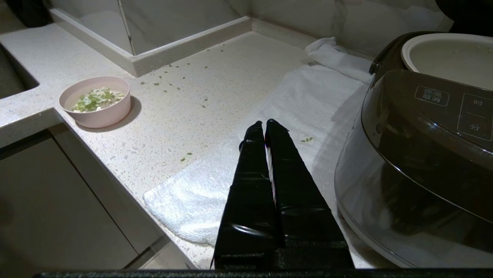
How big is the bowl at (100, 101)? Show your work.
Physical span ≈ 12.1 cm
Edges: (63, 109), (130, 95)
Span in the image = sqrt((130 - 63)^2 + (109 - 95)^2) = 68 px
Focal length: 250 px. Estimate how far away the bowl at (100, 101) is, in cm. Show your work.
Depth = focal length * physical span / span in the image = 250 * 12.1 / 68 = 44.5 cm
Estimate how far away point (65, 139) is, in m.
0.555
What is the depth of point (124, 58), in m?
0.578
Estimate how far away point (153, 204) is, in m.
0.344
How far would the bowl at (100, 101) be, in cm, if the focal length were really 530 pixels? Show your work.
Depth = focal length * physical span / span in the image = 530 * 12.1 / 68 = 94.3 cm
